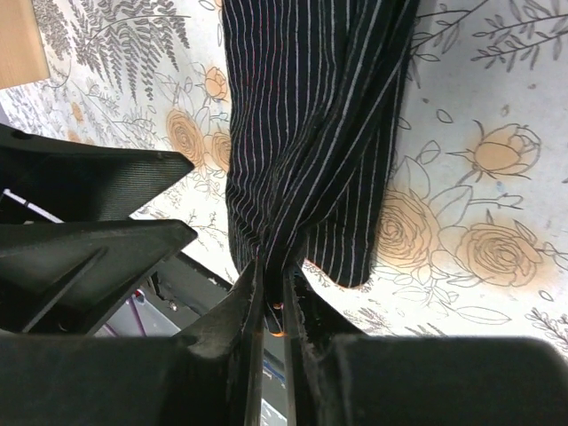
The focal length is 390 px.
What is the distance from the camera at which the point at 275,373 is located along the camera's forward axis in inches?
11.86

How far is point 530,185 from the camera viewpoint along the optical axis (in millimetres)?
121

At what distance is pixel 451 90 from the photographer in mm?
125

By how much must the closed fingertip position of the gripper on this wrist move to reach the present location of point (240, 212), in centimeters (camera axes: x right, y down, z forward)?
(-2.2, -2.0, 7.5)

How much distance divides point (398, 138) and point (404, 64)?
0.03 m

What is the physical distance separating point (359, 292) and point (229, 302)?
0.12 meters

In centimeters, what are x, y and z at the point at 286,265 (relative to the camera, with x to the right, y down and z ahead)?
(0.1, 1.8, 13.2)

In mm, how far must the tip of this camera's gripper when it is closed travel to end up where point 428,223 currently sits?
63

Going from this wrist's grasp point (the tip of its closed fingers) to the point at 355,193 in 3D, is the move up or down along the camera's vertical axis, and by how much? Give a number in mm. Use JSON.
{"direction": "up", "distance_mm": 29}

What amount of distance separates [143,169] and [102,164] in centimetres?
1.9

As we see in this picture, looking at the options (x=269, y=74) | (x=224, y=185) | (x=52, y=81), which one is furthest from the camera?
(x=52, y=81)

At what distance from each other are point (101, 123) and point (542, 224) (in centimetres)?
32.5

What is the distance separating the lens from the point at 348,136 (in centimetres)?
13.1

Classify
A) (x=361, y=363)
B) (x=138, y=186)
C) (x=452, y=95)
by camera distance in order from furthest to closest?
(x=138, y=186) > (x=452, y=95) > (x=361, y=363)

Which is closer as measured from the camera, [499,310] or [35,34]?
[499,310]

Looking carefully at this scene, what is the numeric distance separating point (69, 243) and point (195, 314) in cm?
24.1

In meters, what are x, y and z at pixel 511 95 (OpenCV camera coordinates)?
(0.067, -0.035, 0.114)

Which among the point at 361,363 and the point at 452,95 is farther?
the point at 452,95

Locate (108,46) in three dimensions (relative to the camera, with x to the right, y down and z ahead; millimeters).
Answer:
(-120, -113, 259)

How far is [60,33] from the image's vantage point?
300mm

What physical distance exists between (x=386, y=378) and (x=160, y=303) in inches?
17.15

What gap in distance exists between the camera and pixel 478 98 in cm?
12.0

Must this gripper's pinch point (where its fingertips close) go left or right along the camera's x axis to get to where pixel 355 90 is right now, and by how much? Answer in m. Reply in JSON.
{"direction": "right", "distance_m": 0.027}

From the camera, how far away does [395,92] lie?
5.38 inches

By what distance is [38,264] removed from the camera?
149 millimetres

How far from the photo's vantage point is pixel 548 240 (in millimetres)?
125
